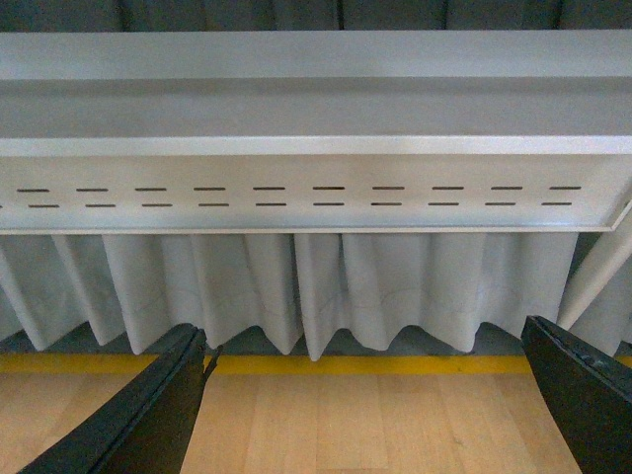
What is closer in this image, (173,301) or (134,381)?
(134,381)

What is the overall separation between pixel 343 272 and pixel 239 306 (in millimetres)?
227

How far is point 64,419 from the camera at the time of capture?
0.758 metres

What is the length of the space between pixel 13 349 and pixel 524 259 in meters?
1.130

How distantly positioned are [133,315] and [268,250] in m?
0.286

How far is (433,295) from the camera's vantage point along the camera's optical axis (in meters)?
0.754

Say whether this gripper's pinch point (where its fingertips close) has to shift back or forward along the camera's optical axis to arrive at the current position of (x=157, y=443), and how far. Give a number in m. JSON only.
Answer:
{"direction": "back", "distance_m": 0.025}

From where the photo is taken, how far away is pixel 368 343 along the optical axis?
31.81 inches

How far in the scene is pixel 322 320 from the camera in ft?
2.497

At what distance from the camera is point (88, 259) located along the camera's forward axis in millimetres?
740

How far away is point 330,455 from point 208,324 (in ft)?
1.081

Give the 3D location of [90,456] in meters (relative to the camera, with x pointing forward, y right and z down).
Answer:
(0.061, -0.035, 0.034)

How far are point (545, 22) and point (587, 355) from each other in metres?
0.673

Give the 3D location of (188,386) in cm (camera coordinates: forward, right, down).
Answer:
(8.7, -2.9, 3.2)

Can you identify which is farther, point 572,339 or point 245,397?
point 245,397

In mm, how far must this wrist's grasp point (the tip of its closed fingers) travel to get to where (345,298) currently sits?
691

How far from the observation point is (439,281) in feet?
2.422

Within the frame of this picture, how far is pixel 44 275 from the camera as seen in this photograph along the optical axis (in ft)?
2.525

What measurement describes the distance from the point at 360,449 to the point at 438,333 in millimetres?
254

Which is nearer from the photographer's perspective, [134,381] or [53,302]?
[134,381]

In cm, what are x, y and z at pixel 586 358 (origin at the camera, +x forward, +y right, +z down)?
(7.9, 5.5, 2.4)

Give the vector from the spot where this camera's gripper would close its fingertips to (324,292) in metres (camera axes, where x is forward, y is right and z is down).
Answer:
(0.642, 0.007, 0.074)

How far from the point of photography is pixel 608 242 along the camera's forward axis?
636mm

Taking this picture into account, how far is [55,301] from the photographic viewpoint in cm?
79.3

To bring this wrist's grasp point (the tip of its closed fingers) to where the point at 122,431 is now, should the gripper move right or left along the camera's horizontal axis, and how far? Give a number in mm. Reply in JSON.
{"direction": "left", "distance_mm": 41}
